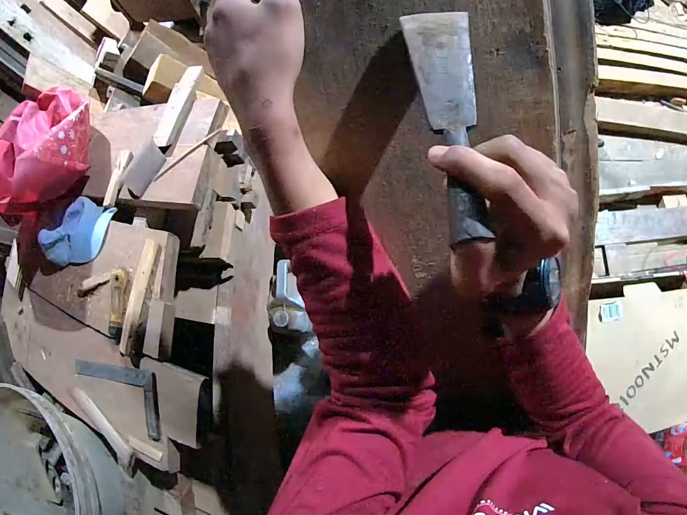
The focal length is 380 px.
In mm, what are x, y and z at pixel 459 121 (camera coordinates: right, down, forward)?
(63, -77, 194)

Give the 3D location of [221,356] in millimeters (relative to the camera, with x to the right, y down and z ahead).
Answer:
(-278, 217, 784)

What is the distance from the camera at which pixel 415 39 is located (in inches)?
8.23

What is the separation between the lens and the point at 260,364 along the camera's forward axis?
93.1 cm

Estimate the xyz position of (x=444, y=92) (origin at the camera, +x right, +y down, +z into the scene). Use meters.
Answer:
(0.056, -0.097, 0.199)

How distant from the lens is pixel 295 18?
209mm

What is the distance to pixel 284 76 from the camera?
0.708ft

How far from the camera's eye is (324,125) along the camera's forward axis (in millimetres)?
268

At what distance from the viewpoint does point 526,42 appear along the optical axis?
0.213m

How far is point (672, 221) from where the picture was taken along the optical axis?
659 millimetres

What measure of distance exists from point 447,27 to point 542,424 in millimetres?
359

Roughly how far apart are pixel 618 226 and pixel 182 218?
3.117ft

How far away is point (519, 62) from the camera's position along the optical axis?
22.1 cm

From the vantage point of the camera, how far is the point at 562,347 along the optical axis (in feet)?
0.912

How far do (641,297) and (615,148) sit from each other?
1.082 meters
